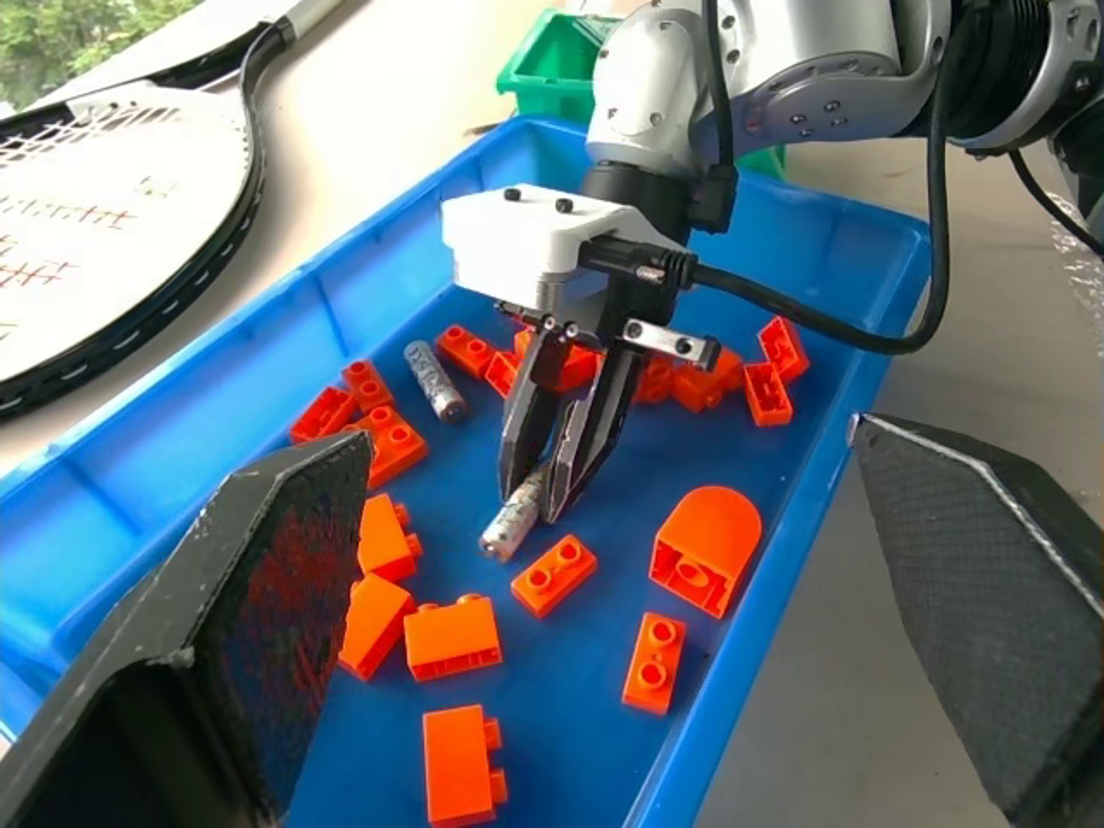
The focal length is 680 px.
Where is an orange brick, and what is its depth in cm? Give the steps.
Location: (554, 577)
Edges: (523, 603), (585, 548)
Size in pixels = √((585 − 523)² + (603 − 548)²) = 83 px
Real size ≈ 2.9 cm
Depth = focal length × real size ÷ size in pixels = 680 × 2.9 ÷ 83 = 23.8 cm
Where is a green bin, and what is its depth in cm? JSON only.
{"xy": [564, 64], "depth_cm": 43.2}
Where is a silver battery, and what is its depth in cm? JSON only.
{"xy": [439, 388], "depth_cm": 29.0}
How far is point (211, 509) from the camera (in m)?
0.069
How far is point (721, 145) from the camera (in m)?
0.233
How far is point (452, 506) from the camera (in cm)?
26.7
